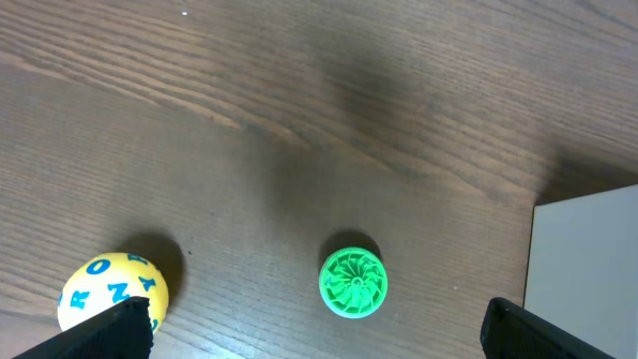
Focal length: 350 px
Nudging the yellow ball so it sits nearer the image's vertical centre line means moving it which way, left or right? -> right
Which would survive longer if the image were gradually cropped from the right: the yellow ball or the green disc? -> the yellow ball
